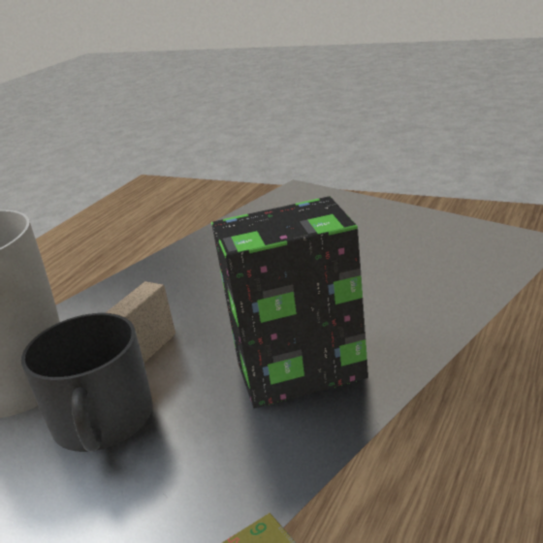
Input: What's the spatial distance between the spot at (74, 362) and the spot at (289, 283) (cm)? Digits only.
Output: 20.4
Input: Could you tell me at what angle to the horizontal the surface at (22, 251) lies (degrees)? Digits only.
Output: 90
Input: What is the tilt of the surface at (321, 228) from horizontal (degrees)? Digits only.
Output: 2
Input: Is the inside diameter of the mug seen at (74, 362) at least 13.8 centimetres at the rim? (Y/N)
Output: N
